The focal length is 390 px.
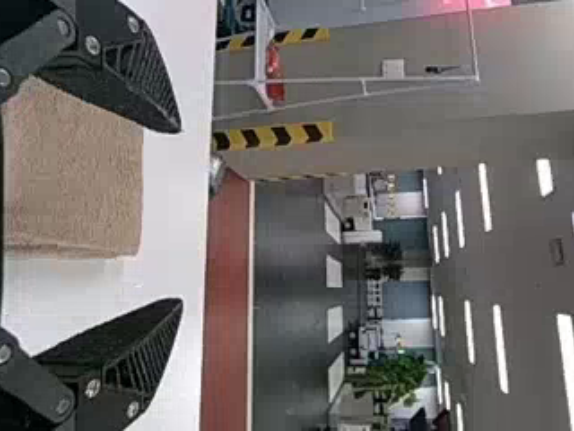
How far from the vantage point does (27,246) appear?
1.017 feet

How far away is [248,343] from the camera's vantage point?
3.121 metres

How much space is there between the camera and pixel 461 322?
8956mm

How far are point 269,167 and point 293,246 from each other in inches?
78.68

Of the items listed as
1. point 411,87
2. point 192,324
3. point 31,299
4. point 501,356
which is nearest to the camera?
point 31,299

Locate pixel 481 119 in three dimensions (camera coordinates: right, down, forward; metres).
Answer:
(1.055, -0.521, 2.001)

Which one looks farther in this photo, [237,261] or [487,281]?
[487,281]

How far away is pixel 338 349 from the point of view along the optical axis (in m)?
7.335

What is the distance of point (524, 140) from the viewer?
2.259 metres

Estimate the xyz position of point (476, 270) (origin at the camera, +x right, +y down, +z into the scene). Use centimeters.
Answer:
(364.7, 105.7, 714.4)

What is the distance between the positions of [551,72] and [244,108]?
5.618ft

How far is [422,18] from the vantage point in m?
2.193

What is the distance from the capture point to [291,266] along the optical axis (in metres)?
4.537

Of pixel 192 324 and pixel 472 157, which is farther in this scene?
pixel 472 157

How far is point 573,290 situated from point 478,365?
4.835 metres

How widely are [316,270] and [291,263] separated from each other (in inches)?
57.16

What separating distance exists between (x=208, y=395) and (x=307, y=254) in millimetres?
3054

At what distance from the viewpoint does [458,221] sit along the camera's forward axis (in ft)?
28.697

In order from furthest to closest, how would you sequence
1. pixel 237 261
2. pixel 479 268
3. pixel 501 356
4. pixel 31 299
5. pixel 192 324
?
pixel 479 268
pixel 501 356
pixel 237 261
pixel 192 324
pixel 31 299

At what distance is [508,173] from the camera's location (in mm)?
4873

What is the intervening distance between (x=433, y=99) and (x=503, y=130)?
464 millimetres

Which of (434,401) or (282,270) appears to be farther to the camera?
(434,401)

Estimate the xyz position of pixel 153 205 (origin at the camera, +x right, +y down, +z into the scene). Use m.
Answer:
(-0.163, -0.012, 0.499)
